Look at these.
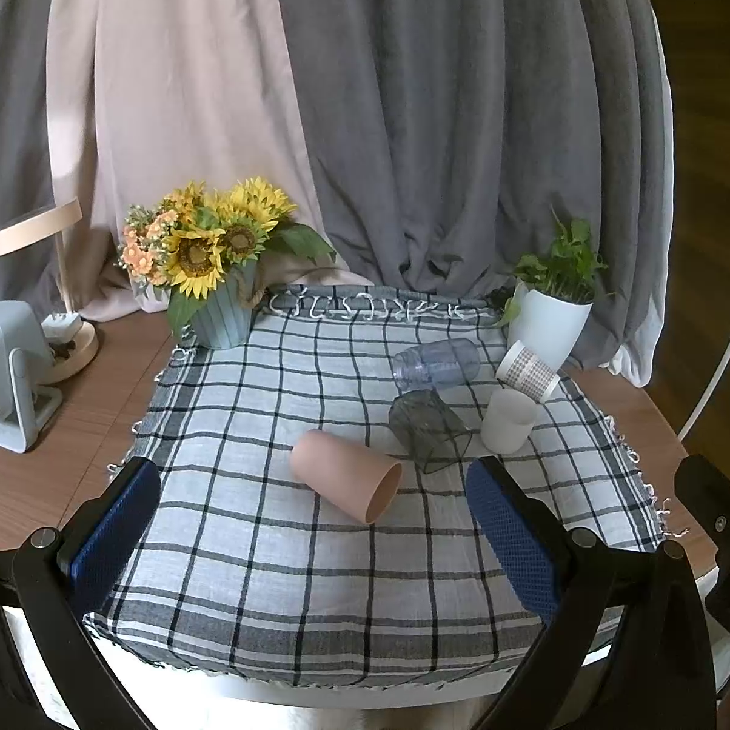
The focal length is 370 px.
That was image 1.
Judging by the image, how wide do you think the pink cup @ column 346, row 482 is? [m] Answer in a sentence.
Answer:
A grasp on the pink cup @ column 346, row 482 requires a jaw opening of about 0.068 m.
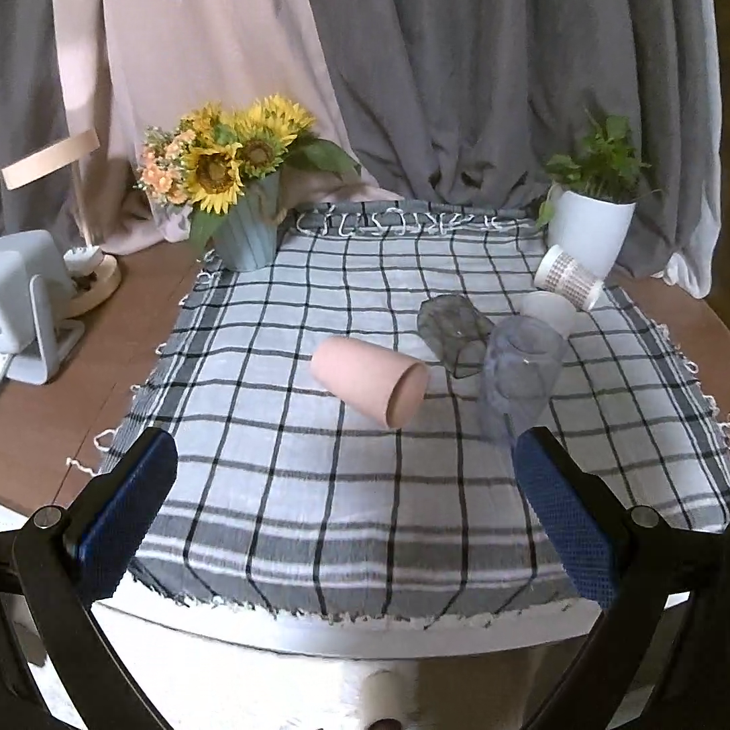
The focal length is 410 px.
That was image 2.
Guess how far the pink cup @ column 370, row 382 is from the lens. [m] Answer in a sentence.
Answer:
From the viewpoint of this photo, the pink cup @ column 370, row 382 is 0.380 m away.
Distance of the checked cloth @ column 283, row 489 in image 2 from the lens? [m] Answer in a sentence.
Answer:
By my estimate, the checked cloth @ column 283, row 489 in image 2 is 0.352 m from the camera.
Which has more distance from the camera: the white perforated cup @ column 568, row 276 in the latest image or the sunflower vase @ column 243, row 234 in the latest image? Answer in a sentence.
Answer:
Given the sunflower vase @ column 243, row 234 in the latest image and the white perforated cup @ column 568, row 276 in the latest image, the farther one from the lens is the sunflower vase.
